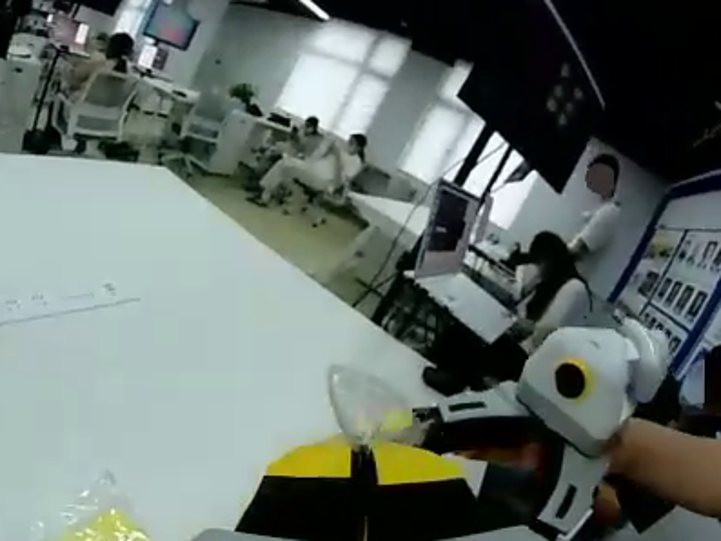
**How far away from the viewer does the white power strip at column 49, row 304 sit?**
39.4 cm.

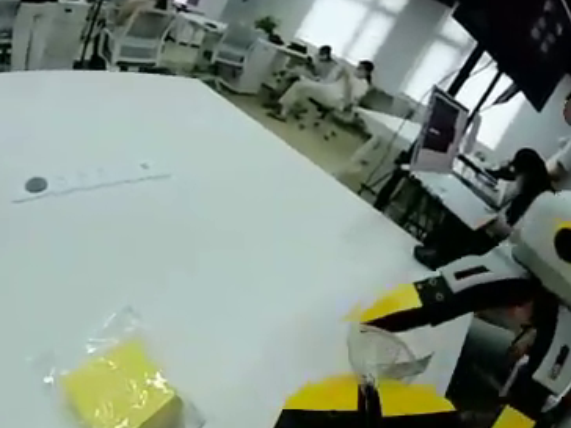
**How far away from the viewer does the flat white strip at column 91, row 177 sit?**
47.8 cm.

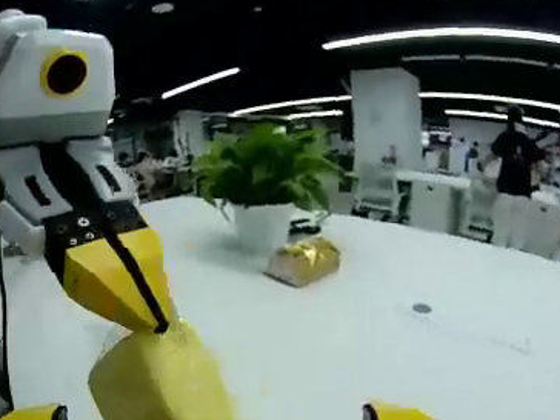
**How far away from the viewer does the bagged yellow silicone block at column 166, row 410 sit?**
10.8 cm.

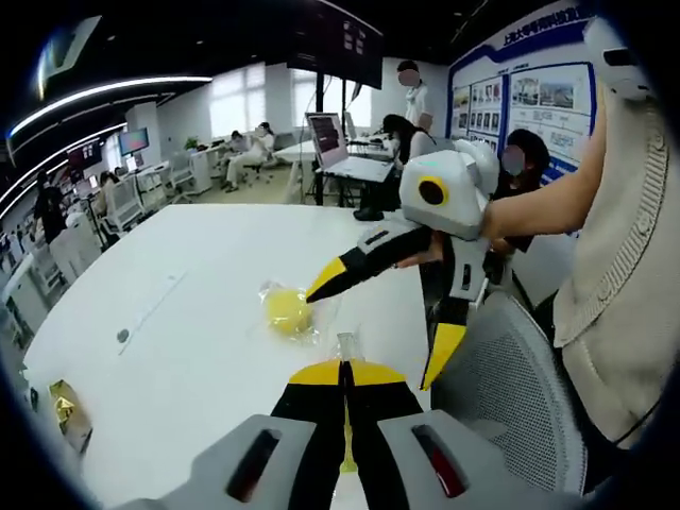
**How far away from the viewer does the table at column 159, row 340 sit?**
30.2 cm.

